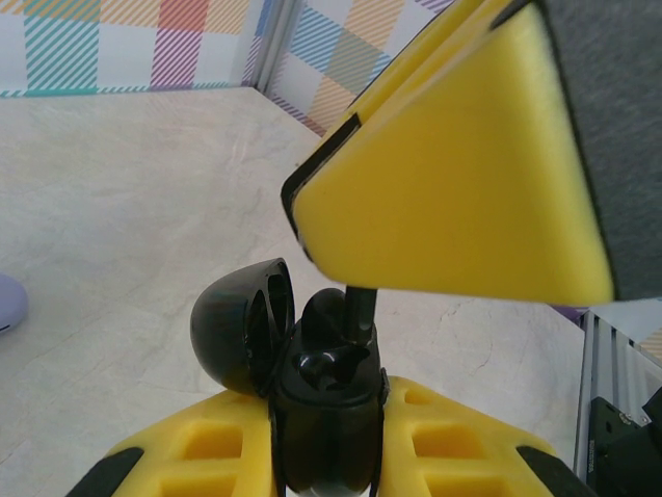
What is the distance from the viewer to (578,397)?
1.583ft

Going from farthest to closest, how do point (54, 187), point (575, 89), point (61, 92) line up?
point (61, 92), point (54, 187), point (575, 89)

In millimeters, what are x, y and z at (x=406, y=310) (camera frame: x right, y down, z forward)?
(87, 71, 471)

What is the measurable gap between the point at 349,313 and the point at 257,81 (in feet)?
2.76

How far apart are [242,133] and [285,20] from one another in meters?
0.28

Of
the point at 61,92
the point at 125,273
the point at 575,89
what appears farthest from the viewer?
the point at 61,92

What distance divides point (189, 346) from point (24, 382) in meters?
0.11

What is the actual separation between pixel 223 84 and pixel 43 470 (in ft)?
2.30

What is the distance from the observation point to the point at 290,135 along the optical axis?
27.19 inches

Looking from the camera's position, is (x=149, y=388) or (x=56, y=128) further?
(x=56, y=128)

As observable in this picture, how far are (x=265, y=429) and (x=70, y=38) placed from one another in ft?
2.01

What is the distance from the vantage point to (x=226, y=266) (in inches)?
15.90

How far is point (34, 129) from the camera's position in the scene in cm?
43.6

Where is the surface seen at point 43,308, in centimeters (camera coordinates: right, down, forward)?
(-21.3, 4.4, 29.5)

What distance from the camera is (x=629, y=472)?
382mm

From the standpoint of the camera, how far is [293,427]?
67 mm

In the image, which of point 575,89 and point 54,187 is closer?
point 575,89

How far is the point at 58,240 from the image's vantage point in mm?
344

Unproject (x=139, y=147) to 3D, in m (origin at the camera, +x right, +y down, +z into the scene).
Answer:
(-0.232, -0.123, 0.490)

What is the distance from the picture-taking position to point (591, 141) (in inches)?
1.68

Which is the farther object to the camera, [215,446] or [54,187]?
[54,187]

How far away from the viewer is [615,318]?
0.65m

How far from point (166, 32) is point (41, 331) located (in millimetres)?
502
